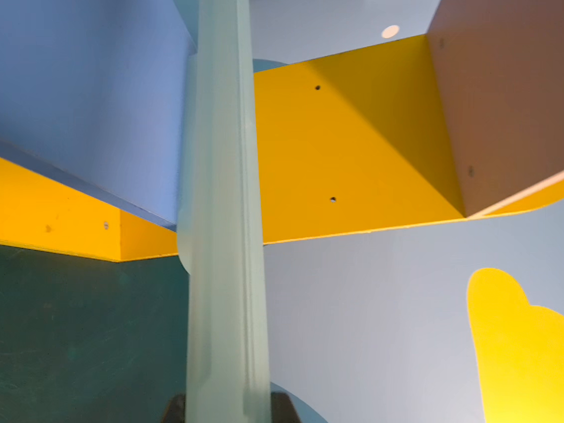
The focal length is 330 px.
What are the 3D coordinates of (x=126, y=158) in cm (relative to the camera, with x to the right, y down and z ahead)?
(-9.2, -2.9, 18.5)

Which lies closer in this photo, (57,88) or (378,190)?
(57,88)

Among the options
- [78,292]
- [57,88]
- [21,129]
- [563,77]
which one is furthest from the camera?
[78,292]

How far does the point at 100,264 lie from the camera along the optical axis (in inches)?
14.47

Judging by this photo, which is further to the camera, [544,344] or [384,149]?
[544,344]

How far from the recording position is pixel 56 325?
290 mm

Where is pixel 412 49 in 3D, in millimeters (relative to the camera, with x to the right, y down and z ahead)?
(142, -170, 399)

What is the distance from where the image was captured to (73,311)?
0.315 metres

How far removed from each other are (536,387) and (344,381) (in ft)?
1.022

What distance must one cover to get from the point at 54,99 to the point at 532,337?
767mm

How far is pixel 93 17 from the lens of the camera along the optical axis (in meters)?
0.164

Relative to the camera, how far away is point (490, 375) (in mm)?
634

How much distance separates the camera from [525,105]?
0.254 metres

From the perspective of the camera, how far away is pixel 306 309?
2.217 feet

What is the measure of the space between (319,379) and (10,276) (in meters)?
0.559

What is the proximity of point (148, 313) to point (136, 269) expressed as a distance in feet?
0.225

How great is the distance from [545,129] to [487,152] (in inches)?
2.71

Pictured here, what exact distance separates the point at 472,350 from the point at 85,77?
0.710 metres

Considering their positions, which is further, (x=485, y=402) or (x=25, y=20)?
(x=485, y=402)

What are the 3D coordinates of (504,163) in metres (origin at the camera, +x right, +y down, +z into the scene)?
(0.168, -0.034, 0.284)

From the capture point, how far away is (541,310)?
64.4cm

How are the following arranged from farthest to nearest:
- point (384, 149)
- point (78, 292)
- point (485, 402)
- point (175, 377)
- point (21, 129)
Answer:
point (485, 402) → point (175, 377) → point (384, 149) → point (78, 292) → point (21, 129)

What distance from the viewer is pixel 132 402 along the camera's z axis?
0.407 metres
